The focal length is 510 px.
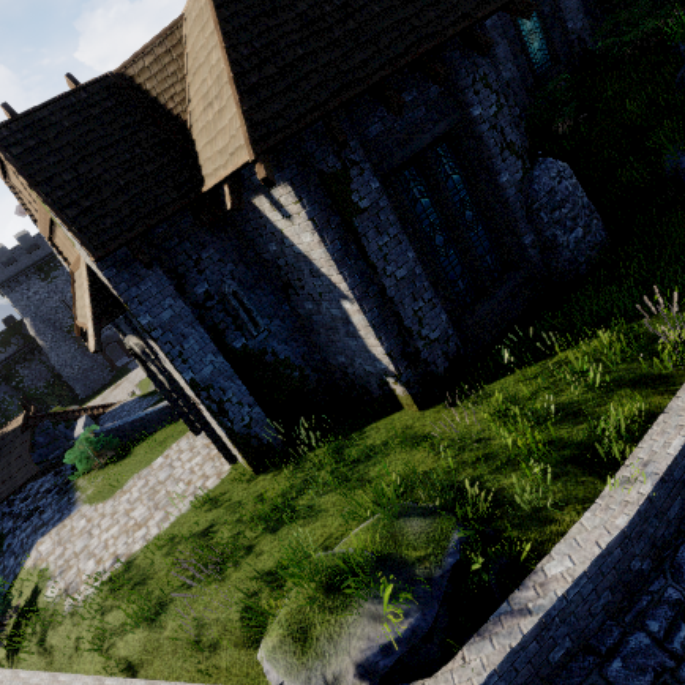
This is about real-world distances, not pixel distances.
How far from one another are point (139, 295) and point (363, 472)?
18.8 ft

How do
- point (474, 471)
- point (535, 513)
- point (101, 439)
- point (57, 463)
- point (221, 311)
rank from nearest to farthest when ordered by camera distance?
point (535, 513), point (474, 471), point (221, 311), point (101, 439), point (57, 463)

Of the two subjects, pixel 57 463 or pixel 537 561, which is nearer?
pixel 537 561

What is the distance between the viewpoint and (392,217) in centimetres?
960

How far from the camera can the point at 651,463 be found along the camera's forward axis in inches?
273

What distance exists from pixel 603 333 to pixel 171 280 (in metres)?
8.71

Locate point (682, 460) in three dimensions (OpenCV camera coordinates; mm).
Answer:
(4550, 1587, 6963)

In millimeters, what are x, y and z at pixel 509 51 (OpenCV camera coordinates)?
(4800, -8463, 15092)

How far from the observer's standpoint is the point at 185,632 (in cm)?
867

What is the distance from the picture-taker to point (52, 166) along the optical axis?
10.0m

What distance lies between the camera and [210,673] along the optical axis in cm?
817

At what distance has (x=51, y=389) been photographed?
5505 cm

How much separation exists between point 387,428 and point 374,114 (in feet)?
20.3

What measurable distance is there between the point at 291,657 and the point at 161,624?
13.7ft

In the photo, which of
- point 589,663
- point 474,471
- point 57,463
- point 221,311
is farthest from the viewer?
point 57,463

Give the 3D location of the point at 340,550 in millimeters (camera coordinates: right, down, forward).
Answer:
(-52, 3003, 7244)

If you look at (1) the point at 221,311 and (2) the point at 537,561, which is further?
(1) the point at 221,311

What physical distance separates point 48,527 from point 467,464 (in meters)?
14.3

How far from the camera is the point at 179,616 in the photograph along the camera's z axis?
882 centimetres

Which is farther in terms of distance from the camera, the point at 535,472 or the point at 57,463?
the point at 57,463

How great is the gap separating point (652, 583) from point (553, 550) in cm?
138

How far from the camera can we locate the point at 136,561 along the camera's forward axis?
11334mm

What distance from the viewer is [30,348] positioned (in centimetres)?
5394
